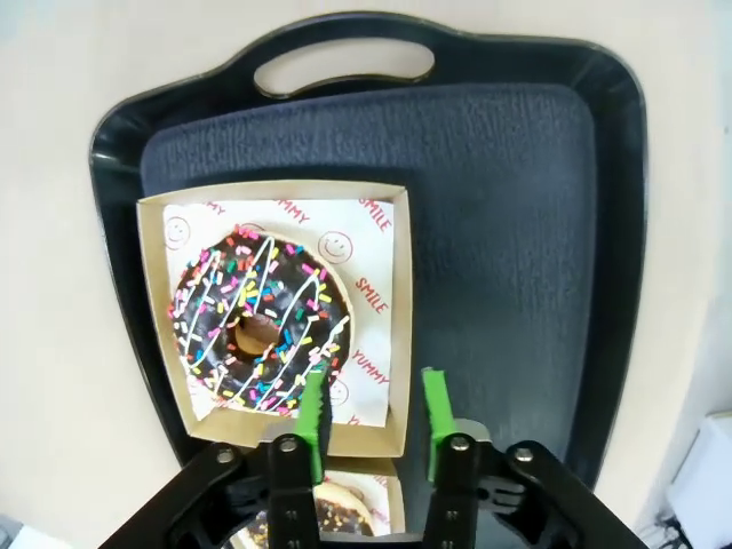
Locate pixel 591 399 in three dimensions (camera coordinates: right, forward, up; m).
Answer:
(0.139, 0.225, -0.072)

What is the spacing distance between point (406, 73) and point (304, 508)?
7.12 inches

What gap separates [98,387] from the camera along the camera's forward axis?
274 millimetres

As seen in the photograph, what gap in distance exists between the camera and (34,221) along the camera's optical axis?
0.752 feet

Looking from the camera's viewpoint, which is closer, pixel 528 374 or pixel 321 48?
pixel 321 48

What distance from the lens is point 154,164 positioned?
8.09 inches

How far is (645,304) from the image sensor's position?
0.21 metres

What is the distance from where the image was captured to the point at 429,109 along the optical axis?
0.613 feet

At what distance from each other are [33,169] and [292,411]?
0.24m

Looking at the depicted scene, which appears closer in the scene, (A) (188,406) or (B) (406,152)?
(B) (406,152)

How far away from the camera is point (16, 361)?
0.28m

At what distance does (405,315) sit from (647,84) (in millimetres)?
186

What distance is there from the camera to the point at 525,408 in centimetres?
23.8

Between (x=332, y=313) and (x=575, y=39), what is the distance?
0.567ft

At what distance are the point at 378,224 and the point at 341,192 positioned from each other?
23 mm

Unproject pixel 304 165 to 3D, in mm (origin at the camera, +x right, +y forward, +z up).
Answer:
(-31, 201, 59)

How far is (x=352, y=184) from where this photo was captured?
18.7 centimetres

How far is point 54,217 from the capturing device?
227mm

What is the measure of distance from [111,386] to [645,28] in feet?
1.40

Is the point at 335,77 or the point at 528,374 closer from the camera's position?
the point at 335,77

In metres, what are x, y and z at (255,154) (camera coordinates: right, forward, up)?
(-0.057, 0.200, 0.066)
